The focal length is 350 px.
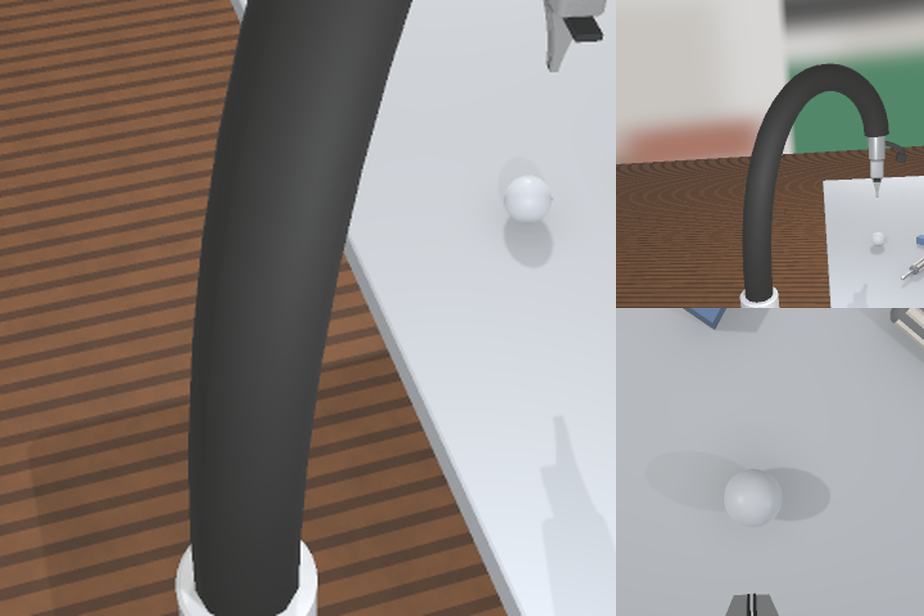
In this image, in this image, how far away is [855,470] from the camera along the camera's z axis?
26.2cm

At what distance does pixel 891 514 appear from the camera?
0.889 feet

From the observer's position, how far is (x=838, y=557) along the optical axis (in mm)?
273

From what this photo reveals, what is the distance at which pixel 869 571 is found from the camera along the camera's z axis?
27.7 cm

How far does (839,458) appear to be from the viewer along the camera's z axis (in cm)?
26.0

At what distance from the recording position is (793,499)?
26.1 cm

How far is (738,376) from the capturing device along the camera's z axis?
0.244 meters

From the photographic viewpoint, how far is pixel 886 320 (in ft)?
0.814
